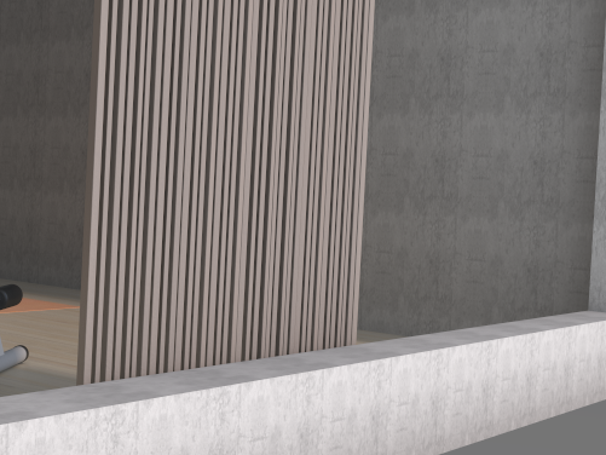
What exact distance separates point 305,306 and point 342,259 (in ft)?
0.71

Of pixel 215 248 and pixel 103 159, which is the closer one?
pixel 103 159

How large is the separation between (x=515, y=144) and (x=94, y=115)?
3260mm

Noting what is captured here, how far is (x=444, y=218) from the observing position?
538cm

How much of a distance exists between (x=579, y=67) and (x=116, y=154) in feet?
10.6

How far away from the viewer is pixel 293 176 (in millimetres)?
2864

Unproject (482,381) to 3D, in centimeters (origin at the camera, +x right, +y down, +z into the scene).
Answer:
(55, 48, 340)

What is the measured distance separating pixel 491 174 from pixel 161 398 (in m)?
3.36

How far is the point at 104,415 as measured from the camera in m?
2.02

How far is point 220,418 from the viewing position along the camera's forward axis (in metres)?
2.32

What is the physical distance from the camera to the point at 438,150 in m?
5.40

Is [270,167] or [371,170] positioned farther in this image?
[371,170]

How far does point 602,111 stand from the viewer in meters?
4.63

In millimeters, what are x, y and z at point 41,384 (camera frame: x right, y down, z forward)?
(-882, 532, 3563)

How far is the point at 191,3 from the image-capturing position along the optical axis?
2.49 metres

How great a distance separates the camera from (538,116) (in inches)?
202

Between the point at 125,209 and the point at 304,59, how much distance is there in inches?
30.9

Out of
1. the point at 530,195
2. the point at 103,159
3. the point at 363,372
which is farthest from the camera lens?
the point at 530,195

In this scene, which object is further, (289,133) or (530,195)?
(530,195)

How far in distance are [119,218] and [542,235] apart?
10.3 feet

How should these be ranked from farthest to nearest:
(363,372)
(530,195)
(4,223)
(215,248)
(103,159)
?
(4,223) > (530,195) > (363,372) > (215,248) > (103,159)

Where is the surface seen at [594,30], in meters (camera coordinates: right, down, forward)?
(1.29, -0.88, 4.98)

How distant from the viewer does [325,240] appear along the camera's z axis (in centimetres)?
301
